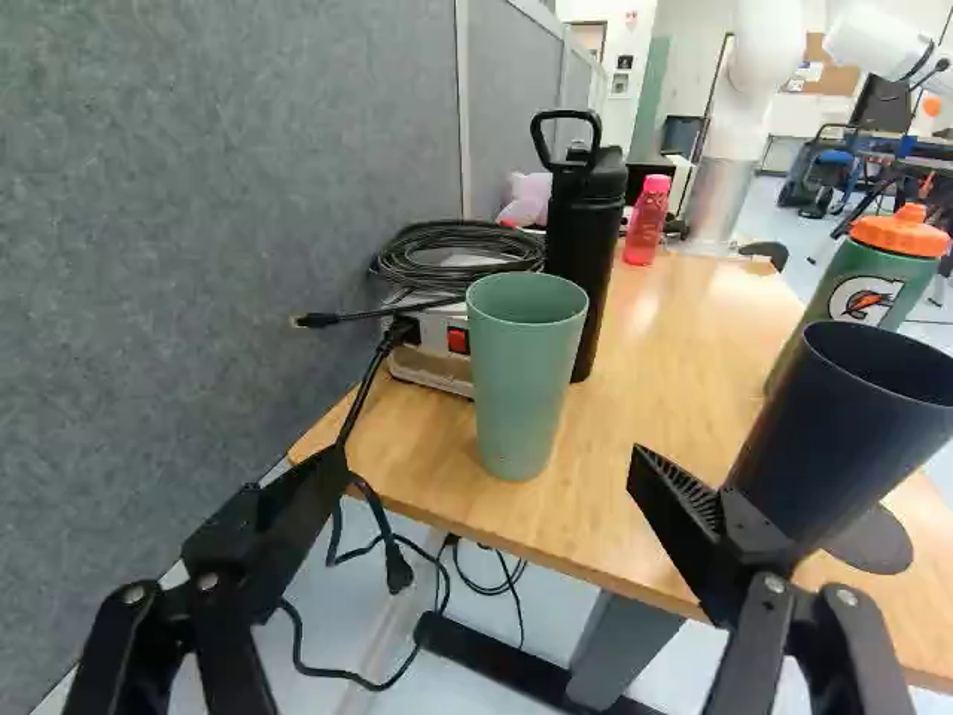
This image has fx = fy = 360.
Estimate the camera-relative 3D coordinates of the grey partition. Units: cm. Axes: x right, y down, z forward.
(-22.2, -12.1, 29.5)

